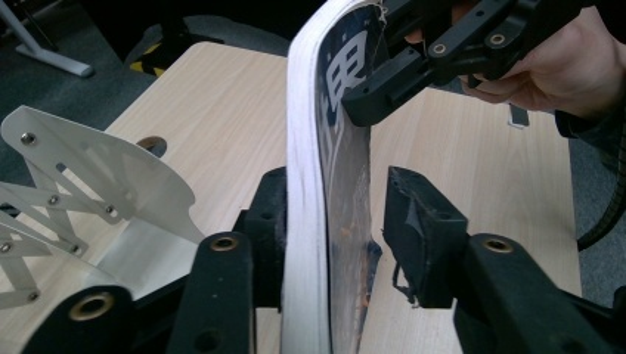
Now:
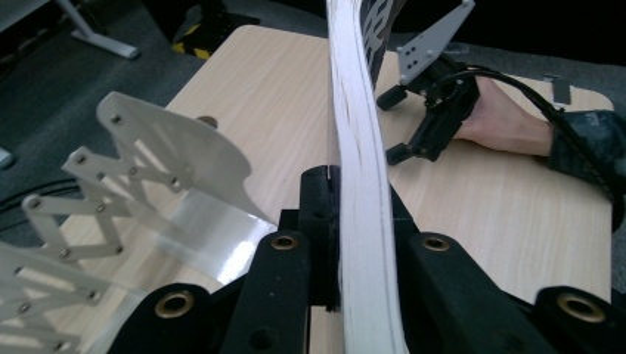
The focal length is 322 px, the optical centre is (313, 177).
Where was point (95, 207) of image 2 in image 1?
[0, 246]
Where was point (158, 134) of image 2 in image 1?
[86, 157]
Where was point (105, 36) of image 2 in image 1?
[55, 52]
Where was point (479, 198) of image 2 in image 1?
hidden
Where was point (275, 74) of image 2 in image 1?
[232, 92]
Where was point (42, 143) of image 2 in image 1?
out of view
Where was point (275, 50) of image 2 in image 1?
[233, 68]
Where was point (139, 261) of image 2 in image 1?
hidden
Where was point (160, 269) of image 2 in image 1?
hidden
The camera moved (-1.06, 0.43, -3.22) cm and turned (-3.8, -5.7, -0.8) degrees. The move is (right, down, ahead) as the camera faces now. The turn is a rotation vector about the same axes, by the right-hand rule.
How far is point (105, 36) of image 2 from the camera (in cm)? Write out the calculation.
Same point in image 1: (55, 52)
Lens distortion: small
Without the rotation = (55, 52) rotated by (3.8, 5.7, 0.8) degrees = (100, 33)
Disparity in x = 100 - 105 = -5 px, too small to triangulate
Depth by eye: about 185.3 cm
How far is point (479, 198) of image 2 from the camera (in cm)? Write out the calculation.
Same point in image 1: hidden, so can't triangulate
Depth by eye: about 37.4 cm
